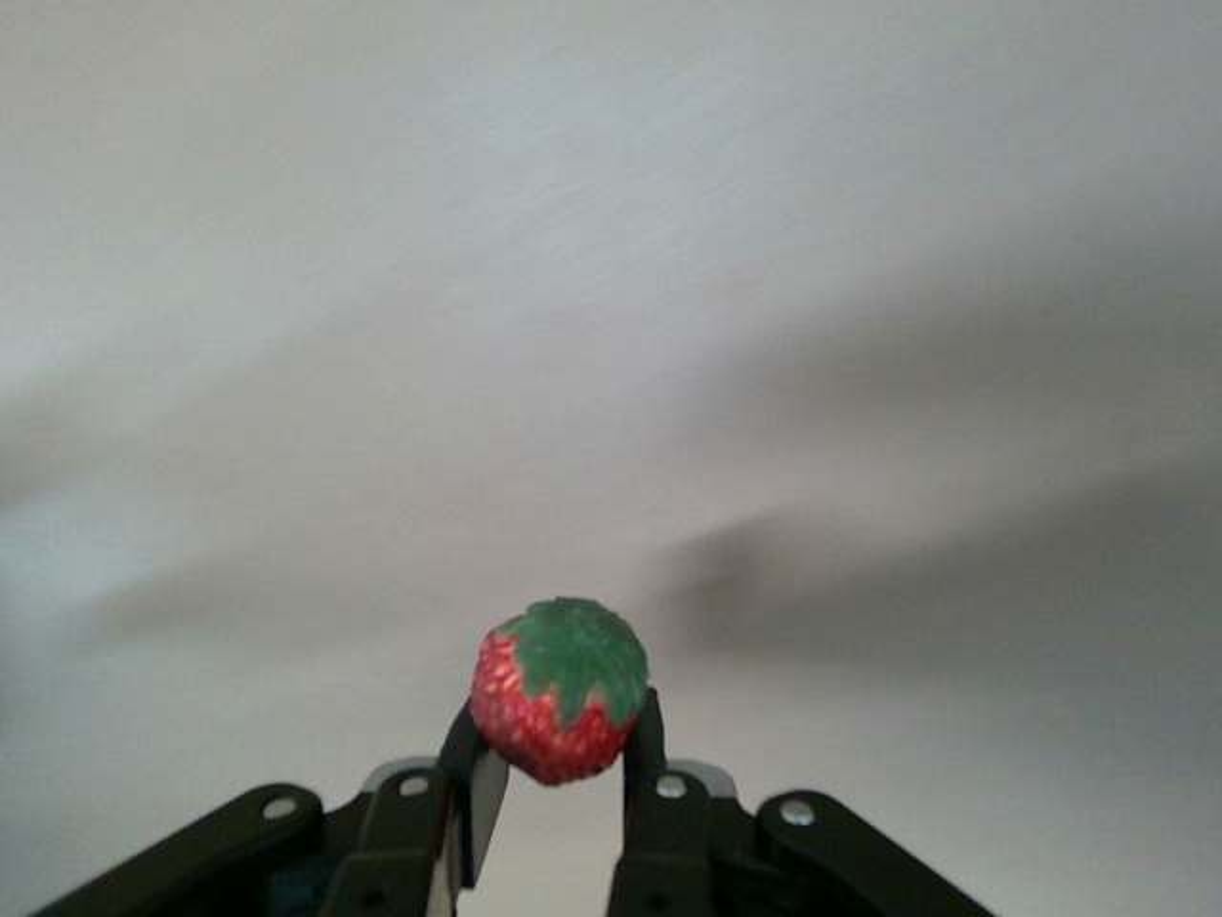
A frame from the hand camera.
**Question:** I'm curious how wide the strawberry seen at (x=562, y=669) is. I need it in m.
**Answer:** The strawberry seen at (x=562, y=669) is approximately 0.032 m in width.

